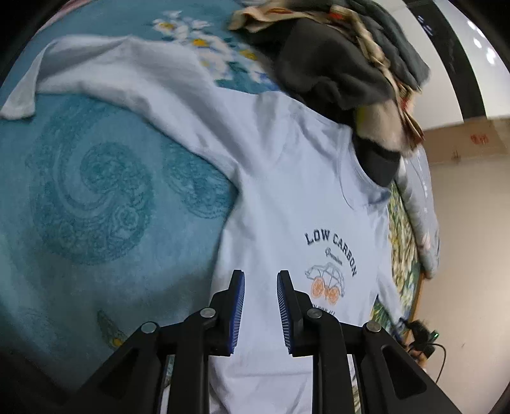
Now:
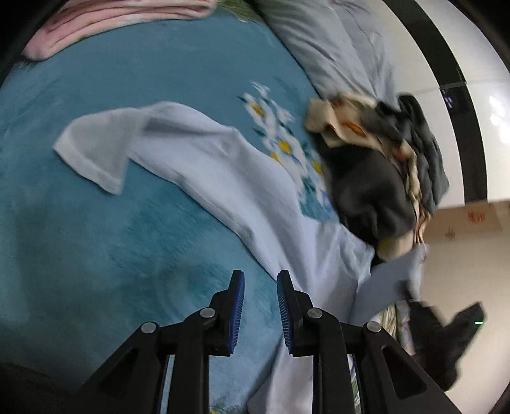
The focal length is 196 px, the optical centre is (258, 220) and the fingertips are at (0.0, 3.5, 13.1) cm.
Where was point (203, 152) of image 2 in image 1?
[105, 63]
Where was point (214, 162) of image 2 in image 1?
[115, 66]
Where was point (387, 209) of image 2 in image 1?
[346, 75]
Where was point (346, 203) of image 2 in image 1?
[290, 77]
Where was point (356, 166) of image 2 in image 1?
[288, 38]
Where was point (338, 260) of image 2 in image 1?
[300, 139]
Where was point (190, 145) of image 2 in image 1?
[94, 64]
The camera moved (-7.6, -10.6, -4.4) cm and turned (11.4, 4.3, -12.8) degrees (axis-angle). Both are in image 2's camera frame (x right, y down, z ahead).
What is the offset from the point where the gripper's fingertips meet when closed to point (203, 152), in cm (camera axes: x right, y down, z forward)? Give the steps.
In image 1: (105, 63)
Lens distortion: too large to triangulate
Estimated depth ≈ 16.5 cm
Right of the camera ≈ -5.0 cm
Down from the camera ≈ -6.2 cm
Offset = (right, down, depth) - fingertips = (-5.0, -6.2, 16.5) - (0.0, 3.5, 13.1) = (-5.0, -9.7, 3.4) cm
Between the fingers? no
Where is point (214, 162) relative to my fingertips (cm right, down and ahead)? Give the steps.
In image 1: (115, 66)
Lens distortion: too large to triangulate
Estimated depth ≈ 17.1 cm
Right of the camera ≈ -4.0 cm
Down from the camera ≈ -5.4 cm
Offset = (right, down, depth) - fingertips = (-4.0, -5.4, 17.1) - (0.0, 3.5, 13.1) = (-4.0, -8.9, 4.0) cm
Between the fingers? no
